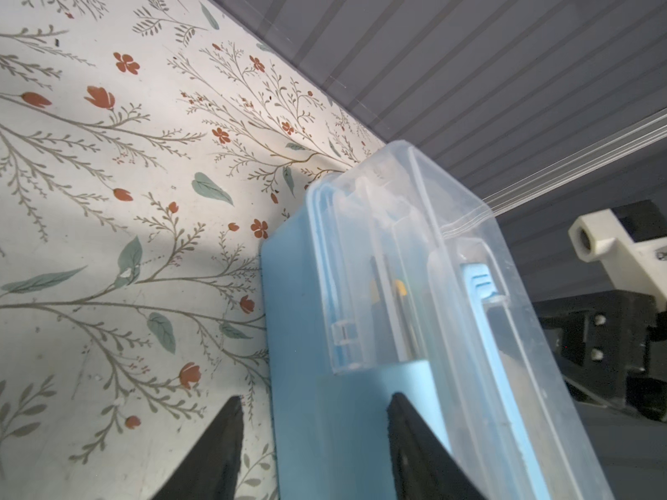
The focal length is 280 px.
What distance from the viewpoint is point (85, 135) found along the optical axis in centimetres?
15.5

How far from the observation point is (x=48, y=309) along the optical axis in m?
0.118

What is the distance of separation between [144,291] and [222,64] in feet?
0.719

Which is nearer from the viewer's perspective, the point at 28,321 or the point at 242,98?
the point at 28,321

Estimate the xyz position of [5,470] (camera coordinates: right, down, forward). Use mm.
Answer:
(-120, 76, 95)

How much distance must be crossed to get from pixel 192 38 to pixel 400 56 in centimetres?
28.9

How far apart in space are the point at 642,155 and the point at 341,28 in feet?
2.058

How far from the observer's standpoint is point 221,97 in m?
0.245

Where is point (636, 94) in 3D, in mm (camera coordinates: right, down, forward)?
(520, -250, 518)

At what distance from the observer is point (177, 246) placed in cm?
17.0

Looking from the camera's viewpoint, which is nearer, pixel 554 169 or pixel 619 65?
pixel 619 65

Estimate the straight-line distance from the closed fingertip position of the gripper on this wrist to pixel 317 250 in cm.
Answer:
7.6

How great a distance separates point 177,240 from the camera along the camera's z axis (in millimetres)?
171

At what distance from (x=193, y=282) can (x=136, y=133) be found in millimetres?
101

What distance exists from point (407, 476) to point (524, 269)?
29.03 inches

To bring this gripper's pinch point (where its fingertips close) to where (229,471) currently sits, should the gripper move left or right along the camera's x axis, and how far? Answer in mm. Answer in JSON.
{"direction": "left", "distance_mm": 23}

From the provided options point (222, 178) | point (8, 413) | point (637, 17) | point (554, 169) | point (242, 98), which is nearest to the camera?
point (8, 413)

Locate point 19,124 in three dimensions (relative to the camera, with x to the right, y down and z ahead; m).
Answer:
(-0.161, -0.060, 0.134)

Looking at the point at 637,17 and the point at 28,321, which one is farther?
the point at 637,17

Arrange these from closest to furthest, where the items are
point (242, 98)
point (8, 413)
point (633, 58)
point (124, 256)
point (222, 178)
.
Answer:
point (8, 413), point (124, 256), point (222, 178), point (242, 98), point (633, 58)

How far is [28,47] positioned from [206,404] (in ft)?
0.705

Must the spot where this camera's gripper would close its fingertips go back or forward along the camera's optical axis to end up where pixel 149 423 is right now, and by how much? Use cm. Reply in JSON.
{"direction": "forward", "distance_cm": 3.6}

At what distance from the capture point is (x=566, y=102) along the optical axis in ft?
1.687

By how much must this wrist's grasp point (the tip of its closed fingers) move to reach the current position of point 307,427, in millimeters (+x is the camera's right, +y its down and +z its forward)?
(-7, 37, 54)

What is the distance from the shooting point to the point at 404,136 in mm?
540

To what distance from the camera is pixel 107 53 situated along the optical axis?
0.183 m

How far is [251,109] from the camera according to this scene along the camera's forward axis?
27.0 centimetres
